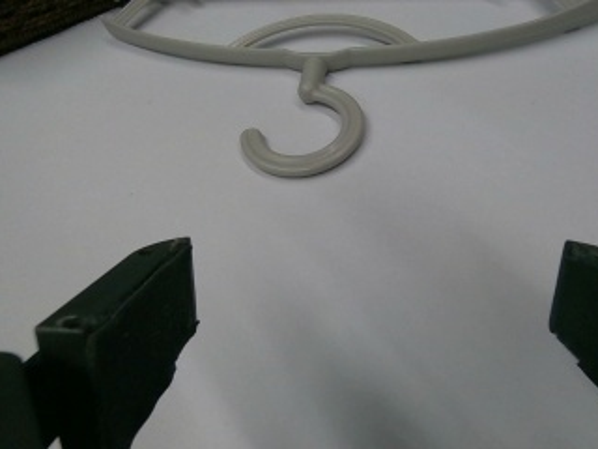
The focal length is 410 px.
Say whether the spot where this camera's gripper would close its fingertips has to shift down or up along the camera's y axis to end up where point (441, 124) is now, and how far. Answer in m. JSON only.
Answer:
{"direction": "up", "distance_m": 0.059}

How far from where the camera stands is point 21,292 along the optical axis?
0.185 metres

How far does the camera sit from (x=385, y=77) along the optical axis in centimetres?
22.7

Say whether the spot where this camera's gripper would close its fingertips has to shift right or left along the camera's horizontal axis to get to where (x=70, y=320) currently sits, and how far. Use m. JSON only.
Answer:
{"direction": "left", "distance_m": 0.051}

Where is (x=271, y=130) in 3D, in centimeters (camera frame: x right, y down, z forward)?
(-1.4, -5.0, 21.8)

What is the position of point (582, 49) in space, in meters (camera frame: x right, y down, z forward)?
(0.159, -0.099, 0.215)

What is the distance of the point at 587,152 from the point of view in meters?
0.173

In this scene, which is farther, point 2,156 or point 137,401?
point 2,156

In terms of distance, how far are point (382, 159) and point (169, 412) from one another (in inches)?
5.37

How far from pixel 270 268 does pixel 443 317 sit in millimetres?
70

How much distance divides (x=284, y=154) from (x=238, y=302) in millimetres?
80

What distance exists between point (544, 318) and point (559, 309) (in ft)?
0.191

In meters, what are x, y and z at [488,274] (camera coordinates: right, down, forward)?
(0.072, 0.019, 0.148)

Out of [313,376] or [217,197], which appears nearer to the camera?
[313,376]

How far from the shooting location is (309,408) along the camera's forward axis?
5.25 inches

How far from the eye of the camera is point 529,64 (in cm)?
21.5

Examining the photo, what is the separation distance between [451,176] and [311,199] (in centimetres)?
6.4

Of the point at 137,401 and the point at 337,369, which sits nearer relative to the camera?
the point at 137,401

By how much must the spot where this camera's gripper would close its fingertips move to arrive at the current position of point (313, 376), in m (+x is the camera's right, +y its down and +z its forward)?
(-0.013, 0.044, 0.028)

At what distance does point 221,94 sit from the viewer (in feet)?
0.803

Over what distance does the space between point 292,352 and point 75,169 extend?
0.531 feet

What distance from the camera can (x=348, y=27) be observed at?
263 mm

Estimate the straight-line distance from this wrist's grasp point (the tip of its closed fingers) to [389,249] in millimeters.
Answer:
55

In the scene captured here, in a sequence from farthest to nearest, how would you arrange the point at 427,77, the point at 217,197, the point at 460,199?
the point at 427,77 → the point at 217,197 → the point at 460,199

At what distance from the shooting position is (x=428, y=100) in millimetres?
211

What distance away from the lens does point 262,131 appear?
8.59 inches

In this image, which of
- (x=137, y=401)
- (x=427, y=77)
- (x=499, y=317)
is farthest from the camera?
(x=427, y=77)
